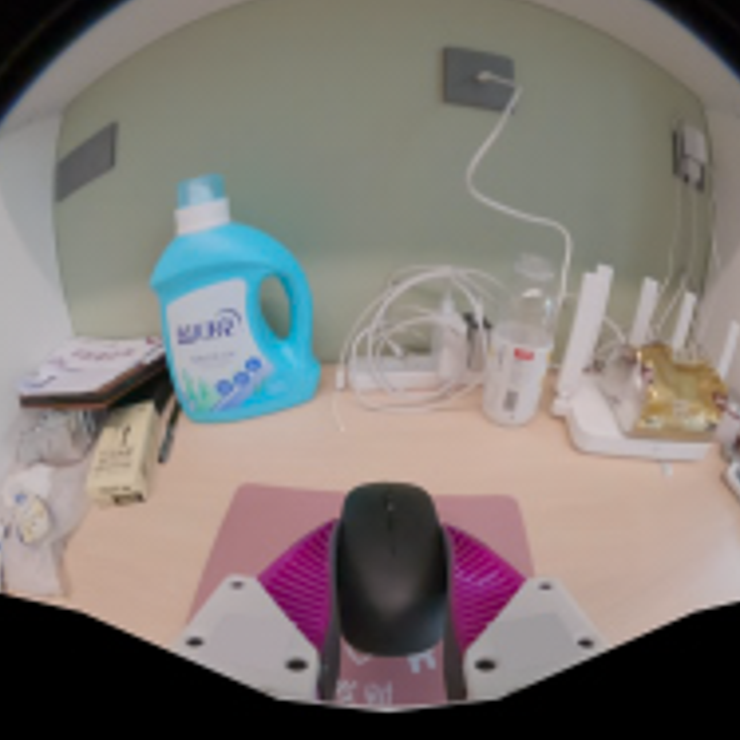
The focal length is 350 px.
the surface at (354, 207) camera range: 0.39m
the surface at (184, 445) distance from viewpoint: 0.36m
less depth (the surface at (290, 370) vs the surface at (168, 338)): the surface at (168, 338)
